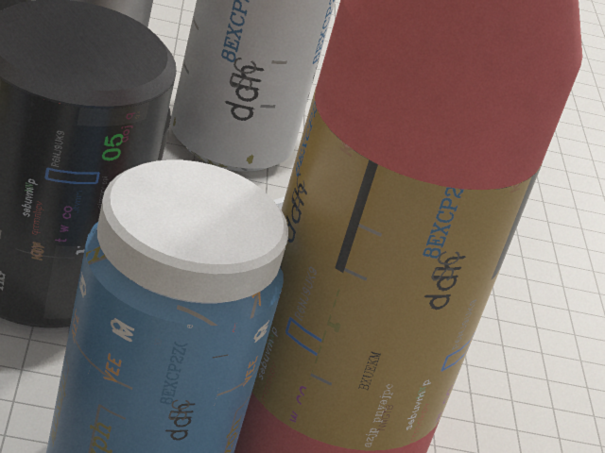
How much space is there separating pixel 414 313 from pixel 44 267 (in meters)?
0.158

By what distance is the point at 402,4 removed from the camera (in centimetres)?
40.7

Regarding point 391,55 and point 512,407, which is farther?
point 512,407

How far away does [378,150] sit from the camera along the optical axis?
1.389 ft

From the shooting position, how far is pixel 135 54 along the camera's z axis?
1.729 ft

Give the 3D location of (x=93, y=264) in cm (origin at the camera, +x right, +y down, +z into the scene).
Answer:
(-6.4, 1.2, 43.7)

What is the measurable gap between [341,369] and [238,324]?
49 millimetres

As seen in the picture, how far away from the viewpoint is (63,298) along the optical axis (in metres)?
0.548

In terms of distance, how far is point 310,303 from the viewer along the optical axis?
1.512 feet

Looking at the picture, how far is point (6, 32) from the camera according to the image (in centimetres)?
51.7

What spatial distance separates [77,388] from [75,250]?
9.0cm

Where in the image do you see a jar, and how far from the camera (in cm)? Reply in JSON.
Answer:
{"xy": [170, 312], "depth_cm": 42.6}

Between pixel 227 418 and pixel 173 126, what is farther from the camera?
pixel 173 126

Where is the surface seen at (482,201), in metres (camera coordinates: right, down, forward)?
(0.054, -0.008, 0.431)

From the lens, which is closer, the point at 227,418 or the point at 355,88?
the point at 355,88

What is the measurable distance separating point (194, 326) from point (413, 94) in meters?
0.095

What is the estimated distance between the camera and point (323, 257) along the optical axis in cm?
45.1

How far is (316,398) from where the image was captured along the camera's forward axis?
47.6 centimetres
